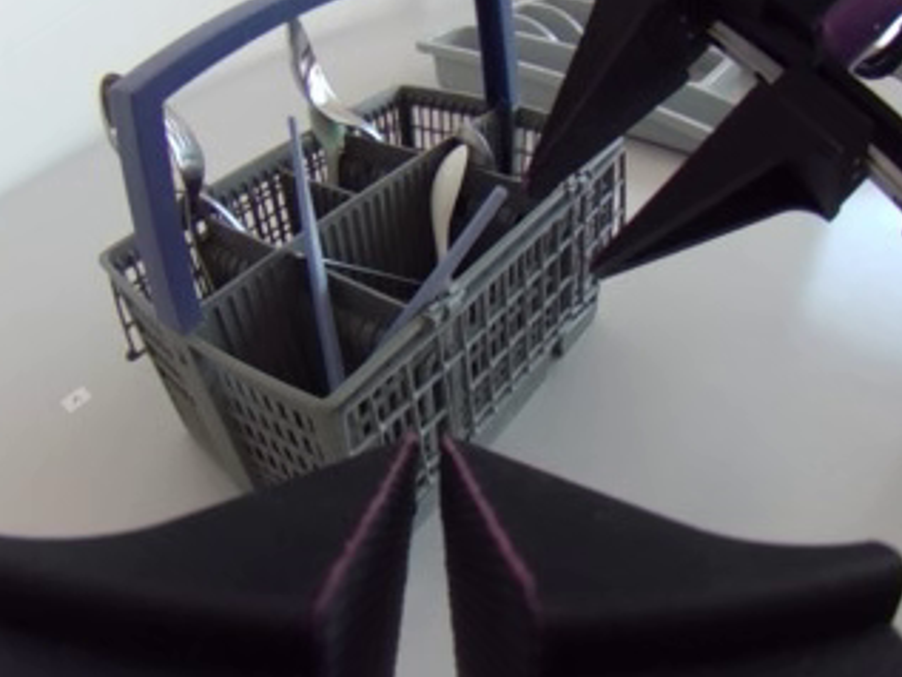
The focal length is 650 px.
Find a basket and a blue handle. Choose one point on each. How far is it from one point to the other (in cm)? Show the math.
Basket: pixel (442, 374), depth ≈ 23.0 cm
Blue handle: pixel (260, 15), depth ≈ 19.4 cm
Offset in the image plane ≈ 13.4 cm
Depth offset = 23.0 − 19.4 = 3.6 cm
Straight-line distance = √(offset in the image plane² + depth offset²) = √(13.4² + 3.6²) = 13.9 cm
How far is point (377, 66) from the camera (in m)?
0.773
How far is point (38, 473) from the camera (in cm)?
30.9
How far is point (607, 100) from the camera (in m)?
0.196
